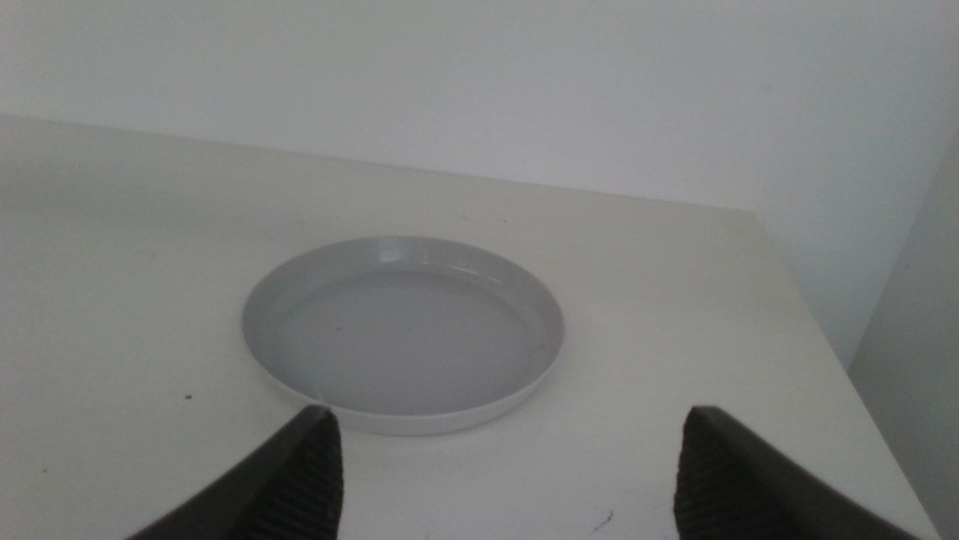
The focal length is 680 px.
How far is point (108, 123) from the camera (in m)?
0.657
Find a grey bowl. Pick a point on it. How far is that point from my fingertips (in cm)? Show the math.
Where the fingertips would meet: pixel (517, 449), depth ≈ 11.9 cm
Grey bowl: pixel (405, 327), depth ≈ 41.8 cm
Ahead = object depth - fingertip depth = 41.8 - 11.9 = 29.9 cm
Right of the fingertips ≈ -5.3 cm
Down from the fingertips ≈ 0.5 cm
Distance = √(ahead² + right² + down²) = √(29.9² + (-5.3)² + 0.5²) = 30.4 cm
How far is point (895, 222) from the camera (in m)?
0.624
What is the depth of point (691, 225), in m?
0.598
